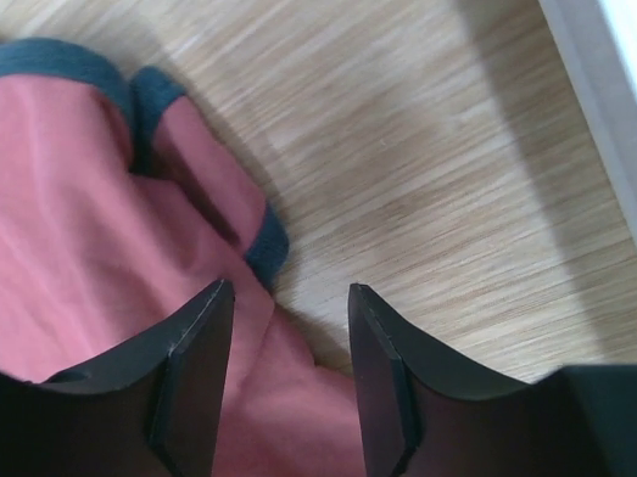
> Estimate how far from the lens the surface at (11,68) is.
1. 0.145 m
2. 0.073 m
1
> Compare the depth of the surface at (434,375) and the surface at (490,160); which is closer to the camera?
1. the surface at (490,160)
2. the surface at (434,375)
2
> The surface at (633,76) or the surface at (128,152), farther from camera?
1. the surface at (128,152)
2. the surface at (633,76)
1
> Find which of the surface at (307,65) and the surface at (278,285) lies farther from the camera.
1. the surface at (278,285)
2. the surface at (307,65)
1
> So how far is the surface at (633,76) from the surface at (307,65)?
1. 0.043 m
2. 0.064 m
3. 0.141 m
4. 0.095 m
4
